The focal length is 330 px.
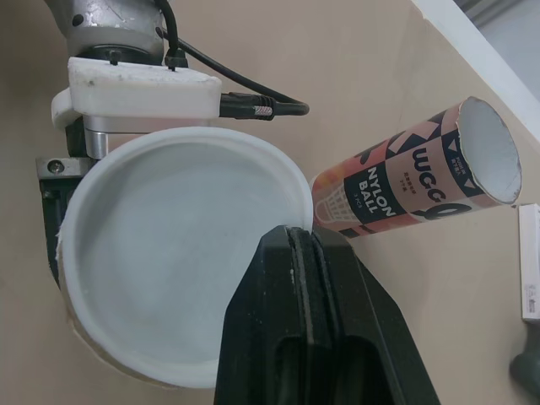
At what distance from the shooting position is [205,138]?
9.4 centimetres

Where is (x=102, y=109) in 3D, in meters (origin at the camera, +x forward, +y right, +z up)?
(0.111, -0.058, 0.033)

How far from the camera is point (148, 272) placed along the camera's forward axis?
0.330 feet

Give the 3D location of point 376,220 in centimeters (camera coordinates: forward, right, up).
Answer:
(25.5, 8.2, -1.2)

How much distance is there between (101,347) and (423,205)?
201 millimetres

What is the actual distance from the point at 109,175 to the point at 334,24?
0.37 m

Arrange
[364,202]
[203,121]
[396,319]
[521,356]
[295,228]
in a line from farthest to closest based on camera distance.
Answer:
[521,356]
[364,202]
[203,121]
[295,228]
[396,319]

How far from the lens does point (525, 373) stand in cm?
40.2

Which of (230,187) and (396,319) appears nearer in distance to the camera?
(396,319)

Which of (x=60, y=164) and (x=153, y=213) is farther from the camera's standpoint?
(x=60, y=164)

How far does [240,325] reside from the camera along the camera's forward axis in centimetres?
6.2

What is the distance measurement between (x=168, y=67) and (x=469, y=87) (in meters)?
0.56

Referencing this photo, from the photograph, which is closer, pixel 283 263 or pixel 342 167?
pixel 283 263

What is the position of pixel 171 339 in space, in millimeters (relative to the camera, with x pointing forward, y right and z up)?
(98, -30, -40)

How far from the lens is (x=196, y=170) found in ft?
0.33

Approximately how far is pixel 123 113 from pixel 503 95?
2.317ft

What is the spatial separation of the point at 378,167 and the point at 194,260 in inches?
6.66

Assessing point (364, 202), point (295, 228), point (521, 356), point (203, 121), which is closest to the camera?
point (295, 228)

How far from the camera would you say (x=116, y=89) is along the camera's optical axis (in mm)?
109

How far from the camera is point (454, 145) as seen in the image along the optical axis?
0.19 metres

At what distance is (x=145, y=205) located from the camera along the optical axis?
0.329 ft

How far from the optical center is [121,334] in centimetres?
9.0
